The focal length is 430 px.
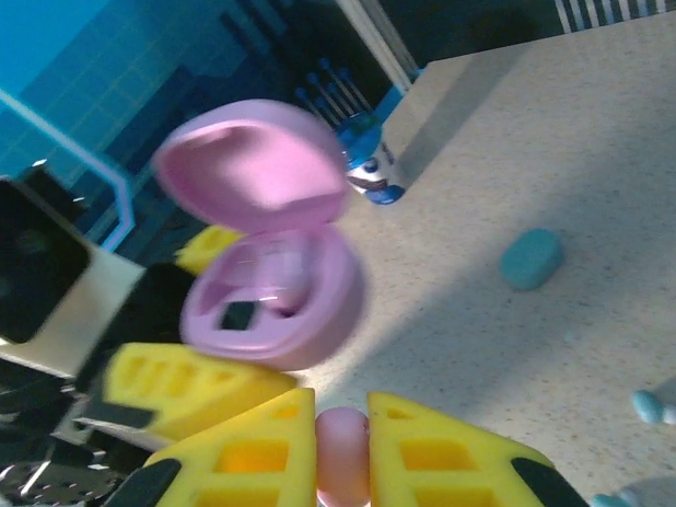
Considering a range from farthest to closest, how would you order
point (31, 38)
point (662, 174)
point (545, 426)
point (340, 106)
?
1. point (340, 106)
2. point (31, 38)
3. point (662, 174)
4. point (545, 426)

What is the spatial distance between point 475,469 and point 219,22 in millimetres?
730

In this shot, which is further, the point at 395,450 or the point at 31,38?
the point at 31,38

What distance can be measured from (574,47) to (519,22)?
103mm

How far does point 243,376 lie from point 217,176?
2.26 inches

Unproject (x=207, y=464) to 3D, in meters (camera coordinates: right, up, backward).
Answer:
(-0.019, -0.031, -0.062)

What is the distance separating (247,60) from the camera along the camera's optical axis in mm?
685

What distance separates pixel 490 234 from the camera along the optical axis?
1.525 feet

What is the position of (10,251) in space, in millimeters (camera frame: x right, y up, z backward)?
(-102, 1, -131)

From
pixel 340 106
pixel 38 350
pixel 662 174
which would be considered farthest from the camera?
pixel 340 106

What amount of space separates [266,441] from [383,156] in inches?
20.61

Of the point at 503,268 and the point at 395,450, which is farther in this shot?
the point at 503,268

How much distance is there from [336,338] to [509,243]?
38.5 cm

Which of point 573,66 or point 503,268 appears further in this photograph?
point 573,66

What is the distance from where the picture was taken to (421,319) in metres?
0.454

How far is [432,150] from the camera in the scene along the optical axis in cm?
62.4

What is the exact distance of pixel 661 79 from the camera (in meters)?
0.443

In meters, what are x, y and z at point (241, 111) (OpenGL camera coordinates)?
(-0.022, 0.032, -0.097)

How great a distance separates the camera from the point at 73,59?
55.6 centimetres

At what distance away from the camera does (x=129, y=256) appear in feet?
2.112

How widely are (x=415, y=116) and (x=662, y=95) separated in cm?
35.4

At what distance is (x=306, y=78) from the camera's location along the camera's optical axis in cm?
74.9

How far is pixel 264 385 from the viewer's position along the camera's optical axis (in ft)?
0.347
